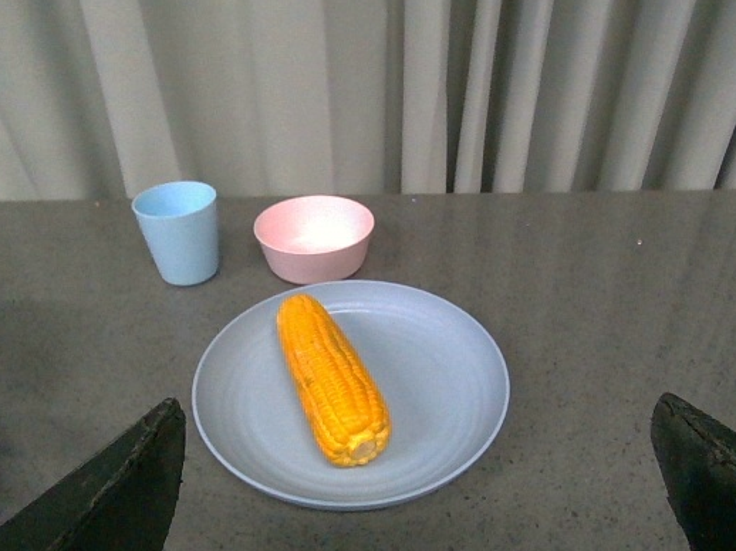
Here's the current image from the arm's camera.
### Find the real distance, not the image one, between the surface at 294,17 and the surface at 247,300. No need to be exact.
Around 30 centimeters

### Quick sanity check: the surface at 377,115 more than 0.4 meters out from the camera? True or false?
True

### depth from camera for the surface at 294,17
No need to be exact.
Around 59 centimeters

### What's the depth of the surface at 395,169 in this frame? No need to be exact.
Around 73 centimeters

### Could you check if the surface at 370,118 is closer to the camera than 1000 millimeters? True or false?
True

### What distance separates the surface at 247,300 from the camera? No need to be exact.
Around 53 centimeters

